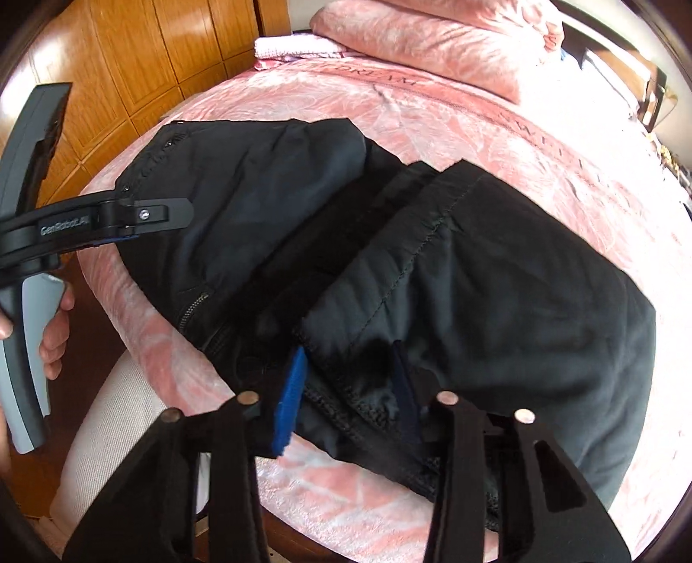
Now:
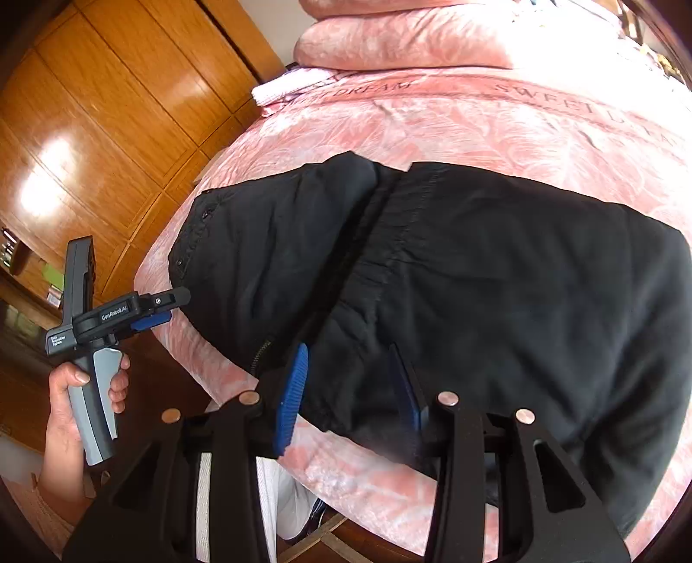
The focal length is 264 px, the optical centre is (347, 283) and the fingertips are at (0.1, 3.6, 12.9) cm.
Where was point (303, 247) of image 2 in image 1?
[270, 197]
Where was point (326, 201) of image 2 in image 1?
[308, 158]
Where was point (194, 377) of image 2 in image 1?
[112, 321]
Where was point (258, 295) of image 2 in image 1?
[204, 239]
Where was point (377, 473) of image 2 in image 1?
[312, 468]
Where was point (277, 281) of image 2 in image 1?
[229, 227]
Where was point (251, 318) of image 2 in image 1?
[189, 264]
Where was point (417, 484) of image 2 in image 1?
[357, 484]
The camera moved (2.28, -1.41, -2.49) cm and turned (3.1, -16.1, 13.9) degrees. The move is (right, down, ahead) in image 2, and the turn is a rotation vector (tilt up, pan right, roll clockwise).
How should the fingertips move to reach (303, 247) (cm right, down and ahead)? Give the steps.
Match in image 1: (270, 197)
Lens distortion: too large to triangulate
Depth by eye ≈ 23.7 cm
Right of the camera = (x - centre x) · depth / focal length = (303 - 347) · 23.7 / 264 = -3.9 cm
Down from the camera = (y - centre y) · depth / focal length = (247 - 283) · 23.7 / 264 = -3.2 cm
From the fingertips = (right, down, depth) - fingertips = (-3.9, -3.2, 23.7) - (0.1, 3.6, 12.9) = (-4.0, -6.8, 10.8) cm
Would the fingertips close on that exact spot? no
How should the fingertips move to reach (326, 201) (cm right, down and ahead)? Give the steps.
Match in image 1: (308, 158)
Lens distortion: too large to triangulate
Depth by eye ≈ 25.2 cm
Right of the camera ≈ -2.0 cm
Down from the camera ≈ -8.1 cm
From the fingertips = (right, down, depth) - fingertips = (-2.0, -8.1, 25.2) - (0.1, 3.6, 12.9) = (-2.1, -11.7, 12.3) cm
Would the fingertips close on that exact spot? no
